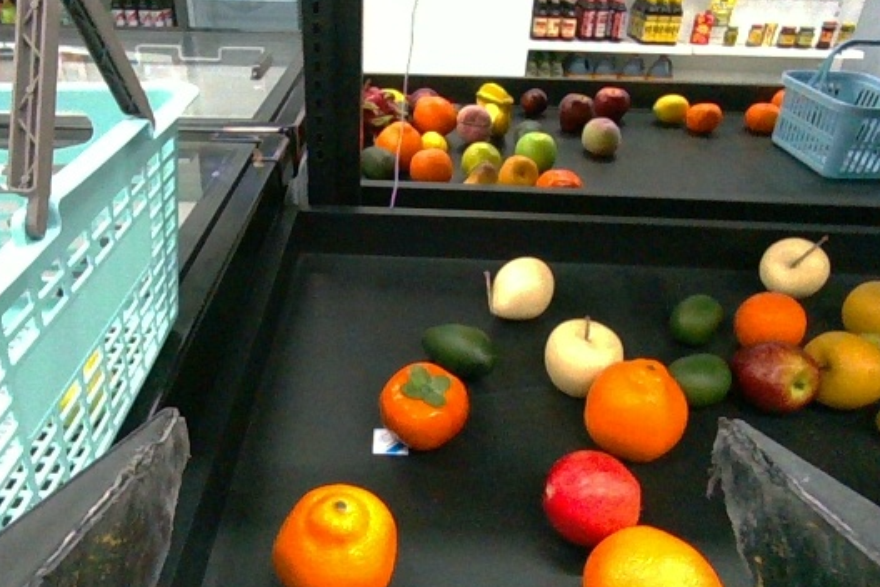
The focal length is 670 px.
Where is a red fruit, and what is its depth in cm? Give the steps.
Location: (589, 491)
Edge pixels: (549, 516), (630, 473)
Span in the image = sqrt((630 - 549)^2 + (516 - 473)^2) = 92 px
Real span ≈ 7.7 cm
Depth = focal length * real span / span in the image = 670 * 7.7 / 92 = 56.1 cm
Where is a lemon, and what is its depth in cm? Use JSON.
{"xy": [670, 107], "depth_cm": 159.1}
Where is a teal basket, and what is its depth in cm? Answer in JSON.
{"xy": [9, 347], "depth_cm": 29.3}
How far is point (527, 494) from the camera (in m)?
0.613
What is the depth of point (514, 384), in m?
0.748
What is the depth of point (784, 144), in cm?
145.9
